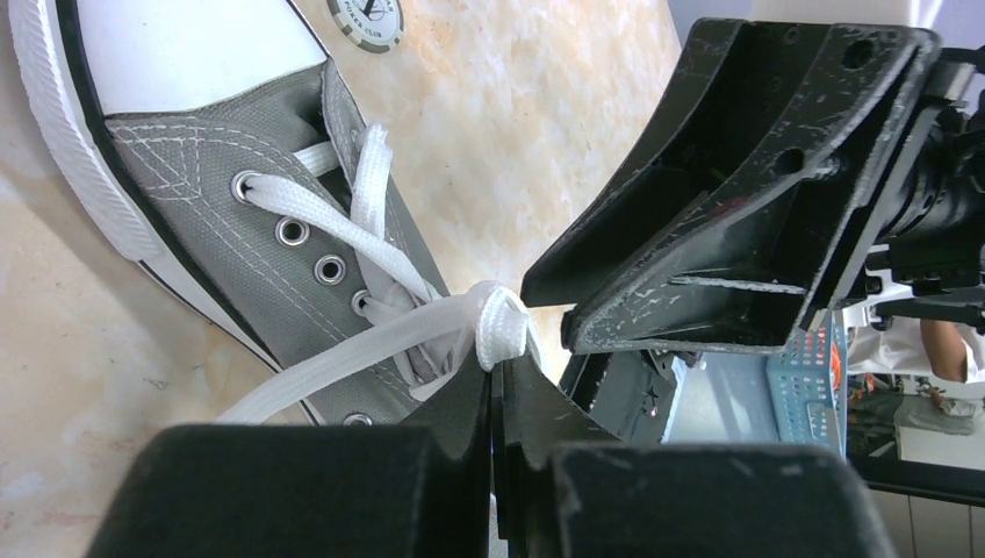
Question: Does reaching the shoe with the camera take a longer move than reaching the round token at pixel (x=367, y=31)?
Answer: no

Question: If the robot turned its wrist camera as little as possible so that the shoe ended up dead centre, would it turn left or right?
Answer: left

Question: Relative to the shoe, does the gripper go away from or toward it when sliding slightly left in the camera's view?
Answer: toward

